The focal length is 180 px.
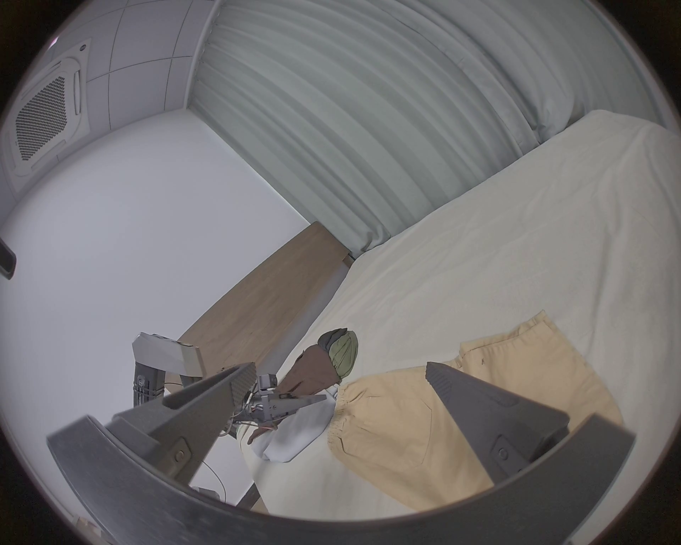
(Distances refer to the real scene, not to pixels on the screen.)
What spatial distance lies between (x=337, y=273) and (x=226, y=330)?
0.86 m

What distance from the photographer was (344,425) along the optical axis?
0.30 metres

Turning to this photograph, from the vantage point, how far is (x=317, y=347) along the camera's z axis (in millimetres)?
655

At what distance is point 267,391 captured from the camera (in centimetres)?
29.6

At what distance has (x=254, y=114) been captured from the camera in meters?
1.07

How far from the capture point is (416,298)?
535 millimetres

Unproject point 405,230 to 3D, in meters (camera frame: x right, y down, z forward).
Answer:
(0.432, -0.281, 1.165)

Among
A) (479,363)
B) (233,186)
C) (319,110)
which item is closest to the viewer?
(479,363)

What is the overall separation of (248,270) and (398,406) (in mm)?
1105

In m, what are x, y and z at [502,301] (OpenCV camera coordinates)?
(0.322, 0.056, 0.291)

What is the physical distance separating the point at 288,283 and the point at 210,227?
0.66m

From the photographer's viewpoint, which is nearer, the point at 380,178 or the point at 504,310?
the point at 504,310

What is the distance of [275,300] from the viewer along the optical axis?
1069mm

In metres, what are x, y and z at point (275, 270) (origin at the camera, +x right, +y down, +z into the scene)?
(-0.417, -0.020, 1.148)

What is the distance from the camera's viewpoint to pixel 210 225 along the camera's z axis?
1057 mm

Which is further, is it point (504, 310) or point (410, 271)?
point (410, 271)

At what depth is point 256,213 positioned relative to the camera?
1289mm

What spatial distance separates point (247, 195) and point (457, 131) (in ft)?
4.84

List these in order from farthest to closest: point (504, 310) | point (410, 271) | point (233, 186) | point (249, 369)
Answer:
point (233, 186), point (410, 271), point (504, 310), point (249, 369)

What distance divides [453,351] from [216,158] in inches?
77.12

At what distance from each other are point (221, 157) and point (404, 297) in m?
1.79

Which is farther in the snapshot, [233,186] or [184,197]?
[233,186]

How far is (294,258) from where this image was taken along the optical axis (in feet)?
4.13
